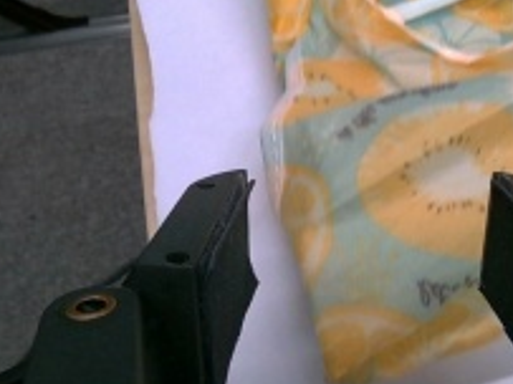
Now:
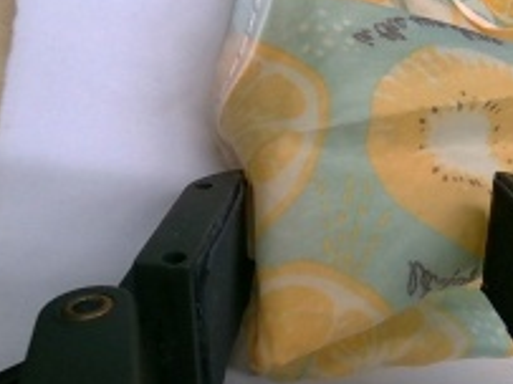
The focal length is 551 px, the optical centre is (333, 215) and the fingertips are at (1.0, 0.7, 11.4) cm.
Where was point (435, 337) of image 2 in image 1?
[483, 322]
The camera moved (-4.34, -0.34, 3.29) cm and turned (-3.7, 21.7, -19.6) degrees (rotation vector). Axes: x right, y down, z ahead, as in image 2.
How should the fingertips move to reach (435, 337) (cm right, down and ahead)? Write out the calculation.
Match in image 1: (483, 322)
Lens distortion: small
With the camera's turn undone = (483, 322) rotated by (3.7, -21.7, 19.6) degrees = (237, 292)
Parallax in x = 237 − 435 = -198 px
Pixels from centre = 237 − 333 = -96 px
Depth = (focal length × move right − pixels from centre × move ahead) ÷ parallax = (551 × (-4.34) − (-96) × 3.29) ÷ (-198) = (-2391.34 − (-315.84)) ÷ (-198) = -2075.5 ÷ (-198) = 10.5 cm
Right of the camera = (x − centre x) × depth ÷ focal length = (435 − 333) × 10.5 ÷ 551 = 1.9 cm
Down from the camera = (y − centre y) × depth ÷ focal length = (337 − 215) × 10.5 ÷ 551 = 2.3 cm
Offset = (right, down, depth) − fingertips = (1.9, 2.3, 10.5) − (1.0, 0.7, 11.4) = (0.9, 1.6, -0.9) cm
Between the fingers? maybe
